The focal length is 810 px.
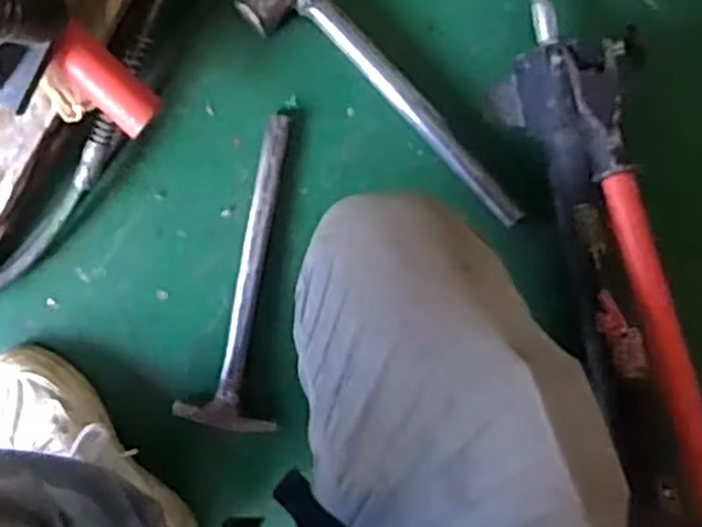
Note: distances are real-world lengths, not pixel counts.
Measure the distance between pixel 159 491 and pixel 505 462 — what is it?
0.40 metres

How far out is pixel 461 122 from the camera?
31.17 inches

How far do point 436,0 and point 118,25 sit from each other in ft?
0.96

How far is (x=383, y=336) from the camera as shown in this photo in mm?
552

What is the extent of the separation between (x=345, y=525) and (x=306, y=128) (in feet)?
1.24

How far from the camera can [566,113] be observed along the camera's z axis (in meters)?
0.69

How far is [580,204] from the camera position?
72.0 cm

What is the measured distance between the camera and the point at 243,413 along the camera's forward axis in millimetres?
762

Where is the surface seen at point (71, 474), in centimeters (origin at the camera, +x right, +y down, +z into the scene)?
(-21.0, 15.8, 58.4)

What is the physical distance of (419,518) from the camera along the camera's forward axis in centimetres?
50.5

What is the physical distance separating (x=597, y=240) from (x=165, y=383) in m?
0.41

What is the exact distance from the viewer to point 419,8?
780 millimetres

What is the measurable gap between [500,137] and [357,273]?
268 mm

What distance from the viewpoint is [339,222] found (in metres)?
0.61

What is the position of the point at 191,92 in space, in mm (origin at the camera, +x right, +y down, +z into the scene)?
(-153, -163, 756)

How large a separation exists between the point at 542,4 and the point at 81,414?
1.814 feet

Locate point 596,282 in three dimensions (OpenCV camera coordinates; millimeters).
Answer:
(199, 15, 724)

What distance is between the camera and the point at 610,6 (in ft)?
2.55
